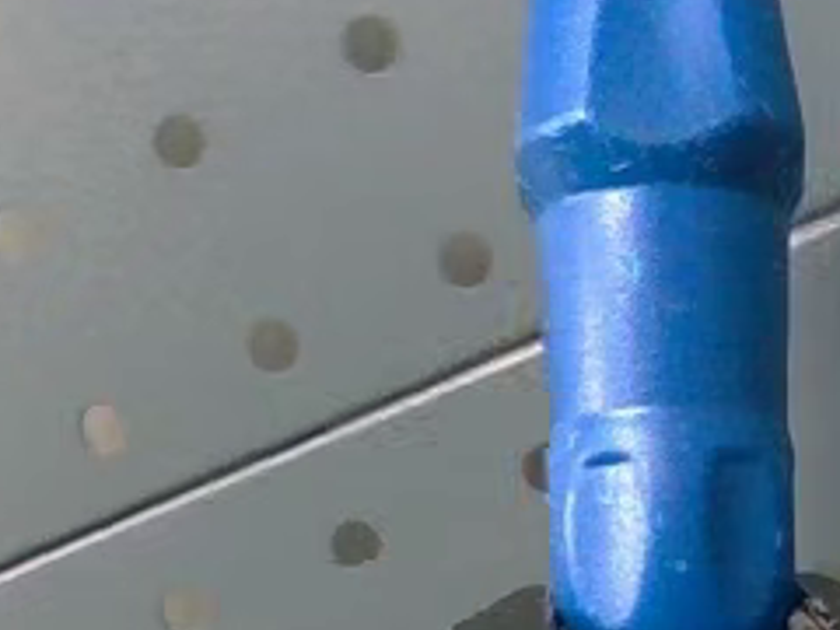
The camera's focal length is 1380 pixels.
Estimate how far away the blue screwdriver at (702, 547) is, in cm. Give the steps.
Actual span ≈ 1.6 cm
Edges: (554, 547), (792, 547)
Span in pixels = 792 - 554 = 238 px
Distance = focal length * actual span / span in pixels = 1380 * 1.6 / 238 = 9.3 cm
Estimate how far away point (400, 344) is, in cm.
16.4
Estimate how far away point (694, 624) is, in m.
0.088
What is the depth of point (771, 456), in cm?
9.2
